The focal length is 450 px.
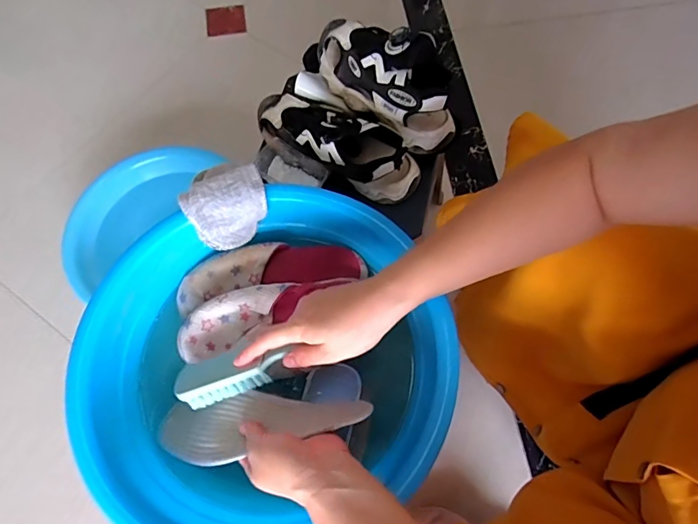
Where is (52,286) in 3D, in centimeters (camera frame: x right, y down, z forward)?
(-57.2, 4.7, 90.6)

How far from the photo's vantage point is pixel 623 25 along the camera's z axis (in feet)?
3.721

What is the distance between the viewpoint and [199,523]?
0.412 meters

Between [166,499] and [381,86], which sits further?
[381,86]

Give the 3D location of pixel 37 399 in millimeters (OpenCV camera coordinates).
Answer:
(-561, 248, 846)

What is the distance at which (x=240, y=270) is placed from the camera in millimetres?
514

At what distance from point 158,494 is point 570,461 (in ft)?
1.559

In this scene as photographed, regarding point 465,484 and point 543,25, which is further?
point 543,25

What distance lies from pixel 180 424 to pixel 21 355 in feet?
1.950

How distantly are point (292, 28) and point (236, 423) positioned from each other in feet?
4.119

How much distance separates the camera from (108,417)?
0.443m

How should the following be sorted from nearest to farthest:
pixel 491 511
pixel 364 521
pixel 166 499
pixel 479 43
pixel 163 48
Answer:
pixel 364 521, pixel 166 499, pixel 491 511, pixel 163 48, pixel 479 43

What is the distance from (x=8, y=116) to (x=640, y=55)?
1572 millimetres

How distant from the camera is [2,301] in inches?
35.22

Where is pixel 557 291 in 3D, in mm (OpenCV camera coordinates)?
(240, 34, 502)

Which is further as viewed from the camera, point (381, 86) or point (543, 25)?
point (543, 25)

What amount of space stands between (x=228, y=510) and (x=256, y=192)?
1.033ft

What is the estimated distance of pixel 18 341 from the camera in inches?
34.55

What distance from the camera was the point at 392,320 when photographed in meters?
0.388

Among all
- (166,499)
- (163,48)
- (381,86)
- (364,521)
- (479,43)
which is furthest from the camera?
(479,43)

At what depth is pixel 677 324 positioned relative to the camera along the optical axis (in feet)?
1.398

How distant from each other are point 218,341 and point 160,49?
0.850 meters

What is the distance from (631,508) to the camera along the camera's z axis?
1.433 feet
